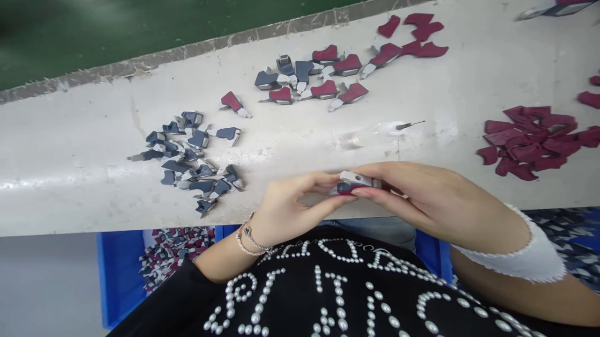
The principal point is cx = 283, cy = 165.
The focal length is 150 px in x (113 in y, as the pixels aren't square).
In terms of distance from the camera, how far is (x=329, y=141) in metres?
0.240

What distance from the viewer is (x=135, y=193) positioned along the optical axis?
0.307 metres

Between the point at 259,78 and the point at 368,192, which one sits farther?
the point at 259,78

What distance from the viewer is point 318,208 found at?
15.5cm

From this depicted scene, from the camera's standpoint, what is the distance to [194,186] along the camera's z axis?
25.4cm

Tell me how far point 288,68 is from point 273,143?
0.149 metres

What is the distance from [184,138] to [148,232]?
64.0 cm

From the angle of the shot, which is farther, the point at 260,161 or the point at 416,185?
the point at 260,161

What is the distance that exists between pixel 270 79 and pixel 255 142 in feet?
0.422

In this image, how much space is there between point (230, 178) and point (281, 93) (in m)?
0.200

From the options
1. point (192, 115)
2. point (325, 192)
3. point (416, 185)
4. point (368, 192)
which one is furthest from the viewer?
point (192, 115)

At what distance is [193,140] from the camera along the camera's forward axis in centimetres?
25.5

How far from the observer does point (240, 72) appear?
24.8 cm

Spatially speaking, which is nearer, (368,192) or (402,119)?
(368,192)

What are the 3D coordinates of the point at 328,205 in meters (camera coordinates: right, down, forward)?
(0.048, 0.057, 0.157)

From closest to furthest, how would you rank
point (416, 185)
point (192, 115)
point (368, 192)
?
point (416, 185)
point (368, 192)
point (192, 115)

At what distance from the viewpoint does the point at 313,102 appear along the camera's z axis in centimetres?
23.6

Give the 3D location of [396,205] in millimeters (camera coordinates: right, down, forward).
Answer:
(98, 47, 127)

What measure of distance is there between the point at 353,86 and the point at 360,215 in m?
0.268

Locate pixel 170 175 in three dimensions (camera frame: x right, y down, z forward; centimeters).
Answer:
(-21.1, 2.7, 27.2)

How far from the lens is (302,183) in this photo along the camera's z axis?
5.79 inches

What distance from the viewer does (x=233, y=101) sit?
23.9cm

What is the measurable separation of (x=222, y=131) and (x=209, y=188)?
133mm
